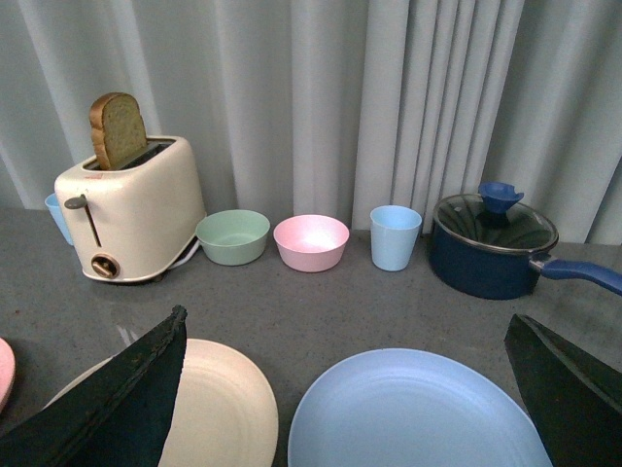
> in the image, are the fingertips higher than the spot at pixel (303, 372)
yes
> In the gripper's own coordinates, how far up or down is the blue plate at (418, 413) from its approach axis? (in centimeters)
down 27.0 centimeters
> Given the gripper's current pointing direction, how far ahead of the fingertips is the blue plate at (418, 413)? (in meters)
0.166 meters
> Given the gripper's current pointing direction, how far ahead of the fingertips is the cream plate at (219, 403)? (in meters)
0.172 meters
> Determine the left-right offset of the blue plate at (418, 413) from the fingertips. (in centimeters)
right 9.7 centimeters
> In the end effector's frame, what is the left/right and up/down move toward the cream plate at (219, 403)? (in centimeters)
left 10.0 centimeters, then down 26.2 centimeters
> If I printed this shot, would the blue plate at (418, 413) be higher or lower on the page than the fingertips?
lower
